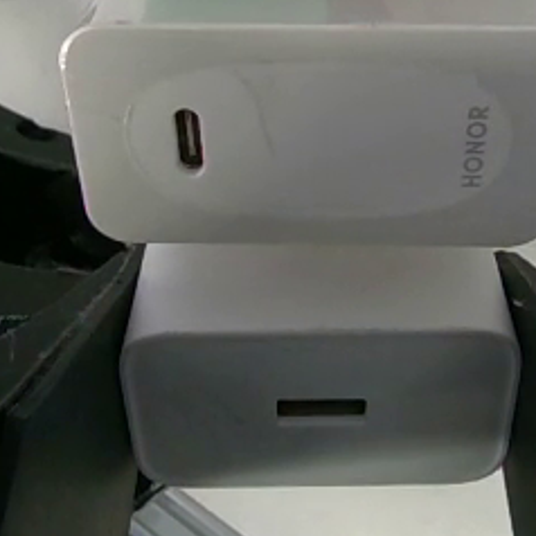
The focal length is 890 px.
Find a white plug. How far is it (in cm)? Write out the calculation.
Location: (316, 388)
Edges: (122, 365), (519, 365)
Size in pixels = 519 - 122 = 397 px
Real size ≈ 5.2 cm
Depth = focal length * real size / size in pixels = 890 * 5.2 / 397 = 11.7 cm
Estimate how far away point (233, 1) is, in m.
0.10
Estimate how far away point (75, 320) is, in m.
0.11
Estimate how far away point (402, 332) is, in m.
0.11
